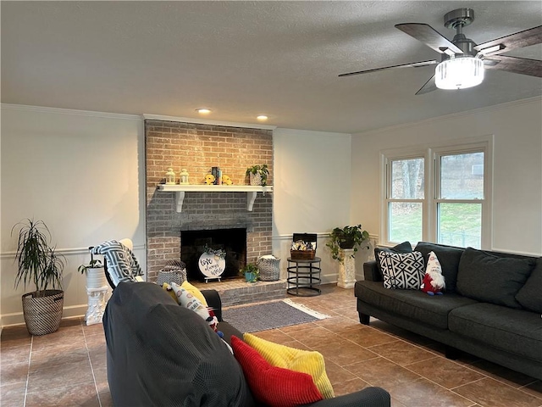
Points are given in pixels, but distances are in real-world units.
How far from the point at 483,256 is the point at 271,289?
8.67 ft

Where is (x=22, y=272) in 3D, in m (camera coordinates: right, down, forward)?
(-2.64, 0.73, 4.32)

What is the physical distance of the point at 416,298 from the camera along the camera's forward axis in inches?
148

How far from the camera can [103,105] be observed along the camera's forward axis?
4.31 metres

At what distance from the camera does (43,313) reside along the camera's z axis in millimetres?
4062

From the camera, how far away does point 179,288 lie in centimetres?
252

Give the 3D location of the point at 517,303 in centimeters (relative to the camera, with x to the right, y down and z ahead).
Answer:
(201, 81, 333)

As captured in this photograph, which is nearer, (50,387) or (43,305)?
(50,387)

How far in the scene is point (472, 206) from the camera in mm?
4777

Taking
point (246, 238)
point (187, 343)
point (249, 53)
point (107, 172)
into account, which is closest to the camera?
point (187, 343)

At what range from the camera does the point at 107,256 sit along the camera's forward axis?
340 centimetres

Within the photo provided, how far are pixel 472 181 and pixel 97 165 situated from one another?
14.4 feet

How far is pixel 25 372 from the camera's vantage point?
3.24 metres

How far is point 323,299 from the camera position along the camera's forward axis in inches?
214

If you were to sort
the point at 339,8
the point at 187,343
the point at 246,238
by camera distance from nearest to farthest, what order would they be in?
the point at 187,343, the point at 339,8, the point at 246,238

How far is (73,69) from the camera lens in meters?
3.04

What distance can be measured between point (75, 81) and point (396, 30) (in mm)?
2574

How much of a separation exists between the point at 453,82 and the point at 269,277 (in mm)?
3907

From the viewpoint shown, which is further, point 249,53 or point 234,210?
point 234,210

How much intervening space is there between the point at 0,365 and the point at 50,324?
75cm

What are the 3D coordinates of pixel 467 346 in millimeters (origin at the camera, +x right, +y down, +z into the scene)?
(1590, 1152, 3285)

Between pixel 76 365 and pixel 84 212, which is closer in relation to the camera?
pixel 76 365

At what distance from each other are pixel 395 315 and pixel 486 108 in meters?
2.51
